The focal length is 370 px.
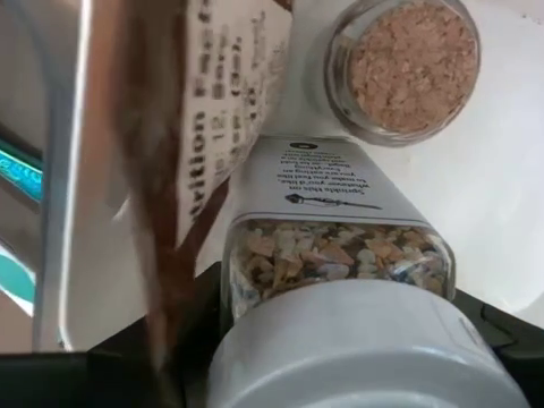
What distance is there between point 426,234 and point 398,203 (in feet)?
0.04

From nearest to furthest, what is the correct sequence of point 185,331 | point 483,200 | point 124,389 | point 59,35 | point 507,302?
point 124,389 → point 185,331 → point 59,35 → point 483,200 → point 507,302

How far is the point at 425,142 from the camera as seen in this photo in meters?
0.15

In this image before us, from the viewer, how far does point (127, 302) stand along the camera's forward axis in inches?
6.57

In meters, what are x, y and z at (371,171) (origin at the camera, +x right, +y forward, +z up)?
(0.028, 0.105, 0.009)

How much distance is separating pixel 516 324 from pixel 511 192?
0.380 feet

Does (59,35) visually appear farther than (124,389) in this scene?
Yes

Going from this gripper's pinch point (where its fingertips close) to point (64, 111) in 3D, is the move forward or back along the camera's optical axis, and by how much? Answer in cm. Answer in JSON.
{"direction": "forward", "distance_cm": 3.6}

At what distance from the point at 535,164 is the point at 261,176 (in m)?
0.13

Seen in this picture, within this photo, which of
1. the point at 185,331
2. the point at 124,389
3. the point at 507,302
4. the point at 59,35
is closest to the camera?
the point at 124,389

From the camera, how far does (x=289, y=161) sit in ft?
0.37

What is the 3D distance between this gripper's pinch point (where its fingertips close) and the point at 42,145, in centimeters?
12.0

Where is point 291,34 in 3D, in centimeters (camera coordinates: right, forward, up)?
(0.7, 13.8, 6.4)

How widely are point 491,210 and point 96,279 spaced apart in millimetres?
177

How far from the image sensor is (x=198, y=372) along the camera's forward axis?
0.07m

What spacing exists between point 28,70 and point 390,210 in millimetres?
143

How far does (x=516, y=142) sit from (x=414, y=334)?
0.14 metres

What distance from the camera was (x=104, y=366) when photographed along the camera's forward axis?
39mm

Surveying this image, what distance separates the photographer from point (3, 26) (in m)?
0.13

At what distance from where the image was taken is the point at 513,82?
14.4 centimetres

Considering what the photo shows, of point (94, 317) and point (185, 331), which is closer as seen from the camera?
point (185, 331)

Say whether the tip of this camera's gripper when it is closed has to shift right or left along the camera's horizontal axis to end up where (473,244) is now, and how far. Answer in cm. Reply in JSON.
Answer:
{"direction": "right", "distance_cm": 8.4}

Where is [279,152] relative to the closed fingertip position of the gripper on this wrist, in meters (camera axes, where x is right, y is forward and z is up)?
(-0.007, 0.013, 0.037)

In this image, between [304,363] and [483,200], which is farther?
[483,200]

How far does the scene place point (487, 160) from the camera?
155 mm

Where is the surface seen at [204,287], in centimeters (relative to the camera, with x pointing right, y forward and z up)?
(-1.5, 8.3, -1.9)

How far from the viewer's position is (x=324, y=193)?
86 mm
